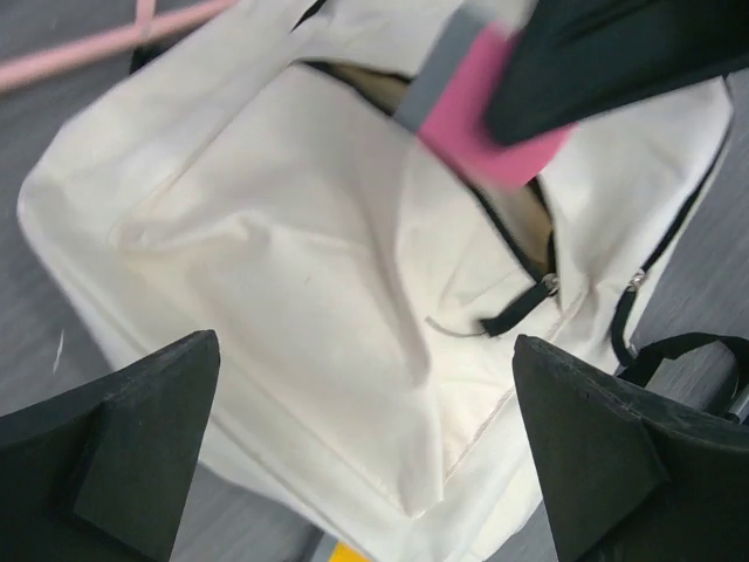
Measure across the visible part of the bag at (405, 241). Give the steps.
Actual span ≈ 34.8 cm
Edge pixels: (121, 84), (618, 360)
Apparent span = √((618 − 121)² + (360 − 84)²) = 568 px
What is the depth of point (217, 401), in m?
0.25
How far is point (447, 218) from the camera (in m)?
0.25
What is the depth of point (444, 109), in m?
0.17
